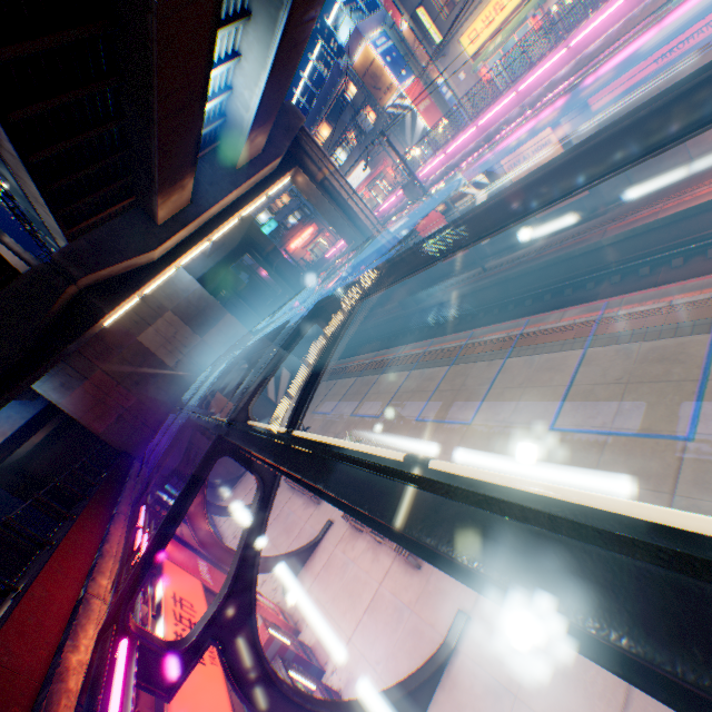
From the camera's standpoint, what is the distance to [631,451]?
8.03 m

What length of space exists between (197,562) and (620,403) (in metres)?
14.9

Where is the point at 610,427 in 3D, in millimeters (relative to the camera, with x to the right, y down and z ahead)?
(6282, 1773, 8797)

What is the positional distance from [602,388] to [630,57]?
303 inches

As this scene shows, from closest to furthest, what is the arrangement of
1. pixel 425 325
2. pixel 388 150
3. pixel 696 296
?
pixel 696 296
pixel 425 325
pixel 388 150

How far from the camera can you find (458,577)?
1620 millimetres

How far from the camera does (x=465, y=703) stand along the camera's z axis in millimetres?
6789

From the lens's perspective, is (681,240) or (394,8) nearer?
(681,240)

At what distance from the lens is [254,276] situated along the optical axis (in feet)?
173

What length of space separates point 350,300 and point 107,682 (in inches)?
232

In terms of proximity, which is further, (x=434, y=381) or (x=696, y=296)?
(x=434, y=381)

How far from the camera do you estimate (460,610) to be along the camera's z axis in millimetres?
7996

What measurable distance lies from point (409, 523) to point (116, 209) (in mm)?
19750

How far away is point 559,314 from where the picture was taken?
1366 cm

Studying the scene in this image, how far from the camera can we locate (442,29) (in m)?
24.7

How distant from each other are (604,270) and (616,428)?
10374mm

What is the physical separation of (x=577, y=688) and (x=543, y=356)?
903 centimetres

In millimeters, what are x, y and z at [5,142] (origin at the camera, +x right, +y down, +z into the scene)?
(-9836, -5970, 9977)

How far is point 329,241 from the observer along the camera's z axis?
59.8 metres

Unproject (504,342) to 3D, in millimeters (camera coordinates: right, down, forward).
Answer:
(6206, -581, 14875)

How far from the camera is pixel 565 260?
17125mm

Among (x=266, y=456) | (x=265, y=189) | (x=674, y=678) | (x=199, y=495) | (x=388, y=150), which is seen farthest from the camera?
(x=388, y=150)

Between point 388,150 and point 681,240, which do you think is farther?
point 388,150
